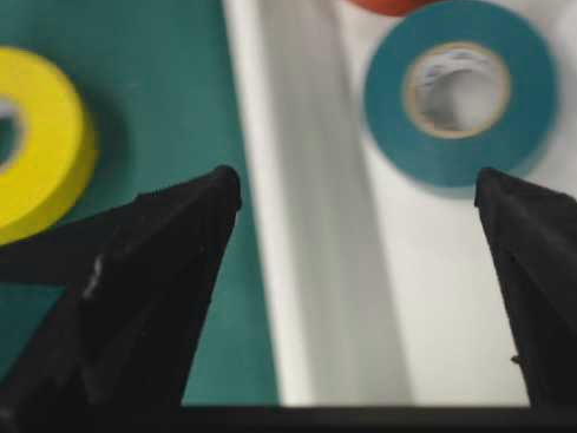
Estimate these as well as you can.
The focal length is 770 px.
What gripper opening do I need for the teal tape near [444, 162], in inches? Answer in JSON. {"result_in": 2.8}
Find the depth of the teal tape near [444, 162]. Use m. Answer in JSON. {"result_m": 0.274}
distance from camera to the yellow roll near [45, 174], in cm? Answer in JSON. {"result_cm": 27.5}
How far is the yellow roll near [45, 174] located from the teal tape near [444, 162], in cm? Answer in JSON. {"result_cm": 14.3}
